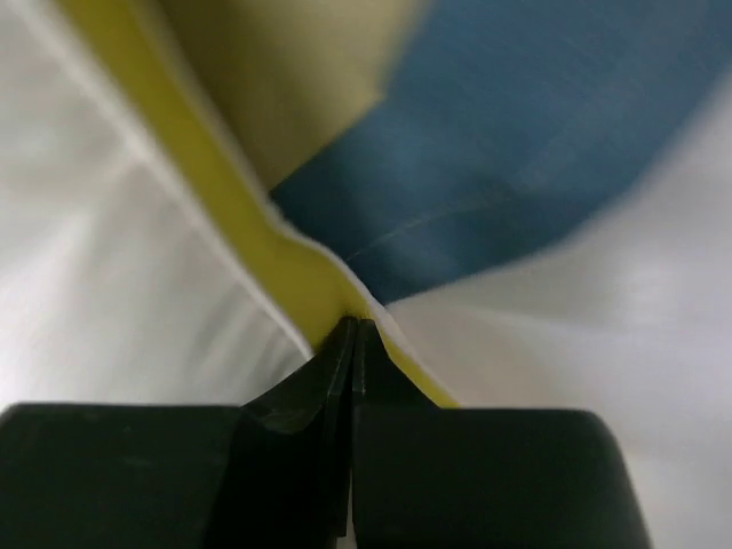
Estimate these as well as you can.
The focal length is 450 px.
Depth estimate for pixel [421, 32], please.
11.9 cm.

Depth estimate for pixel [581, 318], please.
14.4 cm.

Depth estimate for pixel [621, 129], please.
11.6 cm.

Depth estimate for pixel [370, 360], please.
10.4 cm.

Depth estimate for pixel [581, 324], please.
14.5 cm.

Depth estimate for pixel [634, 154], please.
11.8 cm.

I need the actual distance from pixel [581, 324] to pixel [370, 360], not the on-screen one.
7.9 cm.

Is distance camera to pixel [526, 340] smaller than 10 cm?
No.

